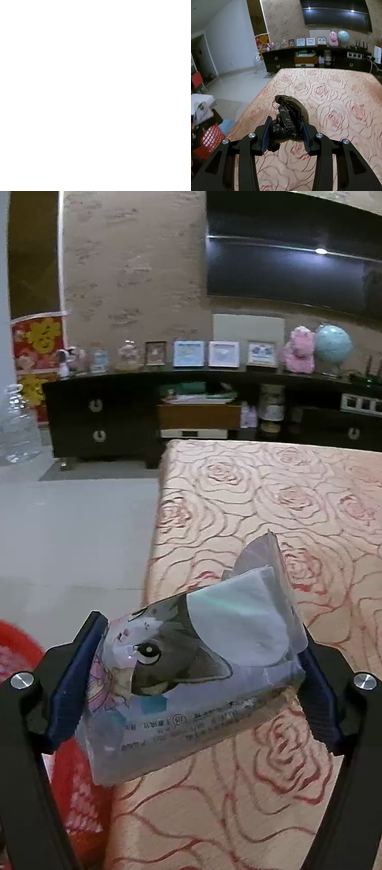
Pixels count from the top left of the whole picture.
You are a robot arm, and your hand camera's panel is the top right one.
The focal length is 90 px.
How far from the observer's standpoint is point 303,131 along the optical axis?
3.51 inches

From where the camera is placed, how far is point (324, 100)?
300mm

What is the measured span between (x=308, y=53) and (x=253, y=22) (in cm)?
139.2

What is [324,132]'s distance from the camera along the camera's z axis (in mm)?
207

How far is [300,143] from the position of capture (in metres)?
0.199

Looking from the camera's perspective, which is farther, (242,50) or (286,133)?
(242,50)

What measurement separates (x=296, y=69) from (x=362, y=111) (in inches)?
17.68

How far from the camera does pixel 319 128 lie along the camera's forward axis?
0.721ft

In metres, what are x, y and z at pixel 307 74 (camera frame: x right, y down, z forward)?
(0.116, -0.116, 0.484)

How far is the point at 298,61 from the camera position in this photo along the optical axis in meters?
1.314

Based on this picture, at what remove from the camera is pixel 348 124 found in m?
0.204

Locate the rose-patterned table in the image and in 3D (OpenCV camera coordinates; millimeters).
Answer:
[337,100], at (185, 16, 289)

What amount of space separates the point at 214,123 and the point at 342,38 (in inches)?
58.12

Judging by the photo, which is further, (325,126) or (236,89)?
(236,89)

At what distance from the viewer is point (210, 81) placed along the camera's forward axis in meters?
2.790

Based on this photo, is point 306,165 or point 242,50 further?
point 242,50

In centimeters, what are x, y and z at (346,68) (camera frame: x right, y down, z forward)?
(81.8, -36.3, 99.9)

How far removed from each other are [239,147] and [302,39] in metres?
1.396

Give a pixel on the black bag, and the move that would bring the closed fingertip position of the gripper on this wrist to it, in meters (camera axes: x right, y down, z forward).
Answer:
(286, 122), offset (0.000, -0.010, -0.033)
